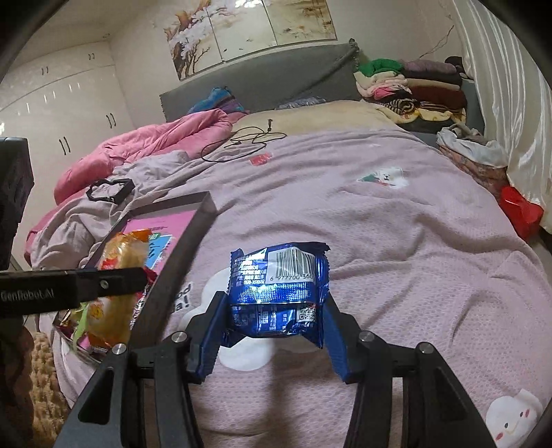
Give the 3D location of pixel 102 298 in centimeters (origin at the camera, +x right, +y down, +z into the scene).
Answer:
(-12.3, 4.1, 11.1)

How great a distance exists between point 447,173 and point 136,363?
1.500 ft

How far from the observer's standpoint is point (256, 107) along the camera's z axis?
1.759 metres

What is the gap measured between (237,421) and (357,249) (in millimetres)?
189

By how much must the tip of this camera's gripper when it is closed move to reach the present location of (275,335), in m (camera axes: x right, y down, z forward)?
(0.000, 0.013, -0.027)

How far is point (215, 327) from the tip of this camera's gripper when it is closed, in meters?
0.050

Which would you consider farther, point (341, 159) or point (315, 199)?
point (341, 159)

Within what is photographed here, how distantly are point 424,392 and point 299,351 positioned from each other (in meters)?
0.116

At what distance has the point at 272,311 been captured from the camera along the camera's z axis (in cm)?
10.6

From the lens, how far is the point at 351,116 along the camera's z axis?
31.62 inches

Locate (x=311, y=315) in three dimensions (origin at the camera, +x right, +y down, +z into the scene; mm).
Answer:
(19, 38, 102)

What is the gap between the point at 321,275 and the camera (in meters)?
0.116

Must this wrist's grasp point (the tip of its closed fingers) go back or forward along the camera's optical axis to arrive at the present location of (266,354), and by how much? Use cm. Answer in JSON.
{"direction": "forward", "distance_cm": 2.4}

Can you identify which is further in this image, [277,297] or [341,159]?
[341,159]

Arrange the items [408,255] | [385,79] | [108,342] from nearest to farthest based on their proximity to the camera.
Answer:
1. [108,342]
2. [408,255]
3. [385,79]

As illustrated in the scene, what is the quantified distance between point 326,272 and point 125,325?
0.487ft

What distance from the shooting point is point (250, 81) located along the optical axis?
1.612 m

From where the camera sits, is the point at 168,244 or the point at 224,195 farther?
the point at 224,195

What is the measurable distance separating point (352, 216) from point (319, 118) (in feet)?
2.929

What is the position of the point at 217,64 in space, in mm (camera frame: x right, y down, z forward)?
(-624, -1945, 1663)

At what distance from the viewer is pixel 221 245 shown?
0.264 m

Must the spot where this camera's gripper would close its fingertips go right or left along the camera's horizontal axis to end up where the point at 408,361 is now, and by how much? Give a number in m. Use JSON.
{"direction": "right", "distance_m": 0.052}

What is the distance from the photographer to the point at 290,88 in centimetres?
158.0

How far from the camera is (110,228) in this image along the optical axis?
1.327 feet

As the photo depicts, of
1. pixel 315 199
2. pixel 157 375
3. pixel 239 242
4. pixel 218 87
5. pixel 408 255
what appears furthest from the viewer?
pixel 218 87

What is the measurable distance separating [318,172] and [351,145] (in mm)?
166

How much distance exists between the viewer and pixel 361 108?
960mm
